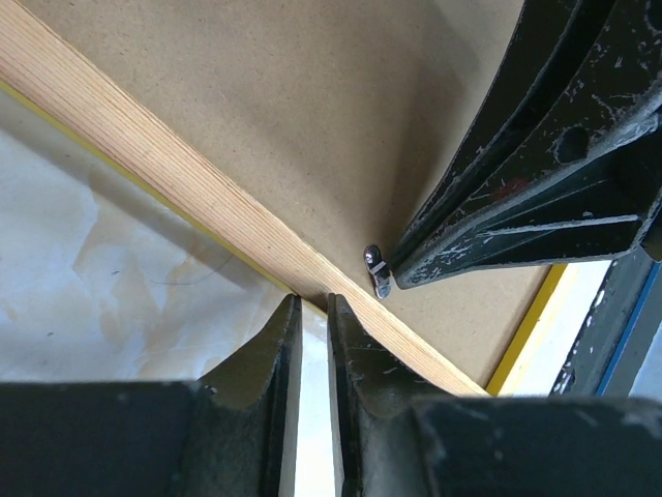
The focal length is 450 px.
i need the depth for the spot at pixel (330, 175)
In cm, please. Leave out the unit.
15.1
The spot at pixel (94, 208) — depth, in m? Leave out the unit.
0.119
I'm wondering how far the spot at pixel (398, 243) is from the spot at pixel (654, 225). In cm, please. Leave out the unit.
7.8
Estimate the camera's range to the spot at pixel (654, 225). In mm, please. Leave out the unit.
139
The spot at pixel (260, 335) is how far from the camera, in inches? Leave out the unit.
4.1
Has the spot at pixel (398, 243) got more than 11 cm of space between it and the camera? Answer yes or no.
Yes.
